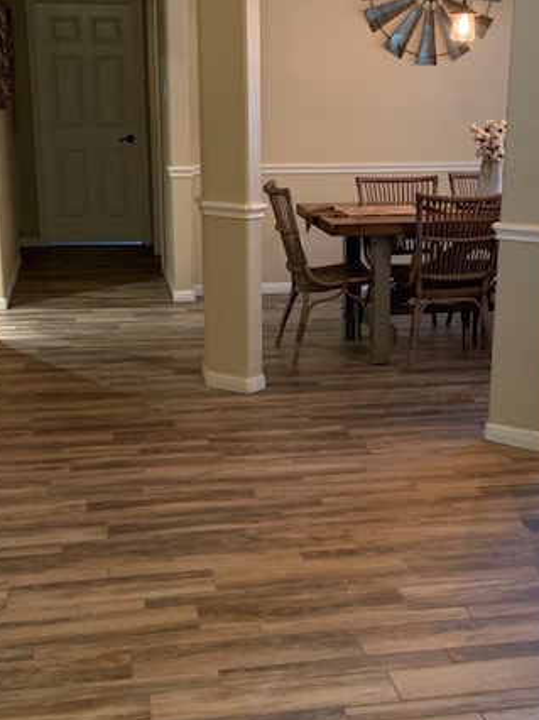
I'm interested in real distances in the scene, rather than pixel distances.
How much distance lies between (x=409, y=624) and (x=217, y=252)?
260 cm

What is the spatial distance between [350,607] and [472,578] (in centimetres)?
43

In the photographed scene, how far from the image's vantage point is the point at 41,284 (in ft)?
26.4

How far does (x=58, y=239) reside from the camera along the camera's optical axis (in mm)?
9926

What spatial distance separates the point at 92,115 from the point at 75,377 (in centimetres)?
489

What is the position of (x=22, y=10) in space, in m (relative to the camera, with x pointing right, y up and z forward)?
(-2.17, 3.07, 9.47)

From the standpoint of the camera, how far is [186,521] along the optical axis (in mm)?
3668

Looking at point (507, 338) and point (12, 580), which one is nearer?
point (12, 580)

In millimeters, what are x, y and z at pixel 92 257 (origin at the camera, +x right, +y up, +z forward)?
(-1548, 891, 9334)

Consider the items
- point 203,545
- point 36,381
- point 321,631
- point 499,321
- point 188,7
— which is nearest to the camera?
point 321,631

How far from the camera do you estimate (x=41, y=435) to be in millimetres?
4585

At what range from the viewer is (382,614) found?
3.00 metres

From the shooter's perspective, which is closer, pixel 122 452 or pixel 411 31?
pixel 122 452

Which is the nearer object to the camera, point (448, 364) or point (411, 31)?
point (448, 364)

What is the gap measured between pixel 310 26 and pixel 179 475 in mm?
4116

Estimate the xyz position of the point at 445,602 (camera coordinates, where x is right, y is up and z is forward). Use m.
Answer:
(0.52, -0.71, 3.07)

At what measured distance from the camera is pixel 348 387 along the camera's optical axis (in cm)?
523

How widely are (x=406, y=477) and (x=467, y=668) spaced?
138 cm

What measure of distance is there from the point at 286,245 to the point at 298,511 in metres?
2.12

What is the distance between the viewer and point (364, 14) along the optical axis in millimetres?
7189

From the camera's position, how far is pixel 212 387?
17.2 ft

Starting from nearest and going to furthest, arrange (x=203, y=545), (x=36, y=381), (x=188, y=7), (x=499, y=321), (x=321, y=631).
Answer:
(x=321, y=631) < (x=203, y=545) < (x=499, y=321) < (x=36, y=381) < (x=188, y=7)

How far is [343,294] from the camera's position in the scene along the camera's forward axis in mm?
6172
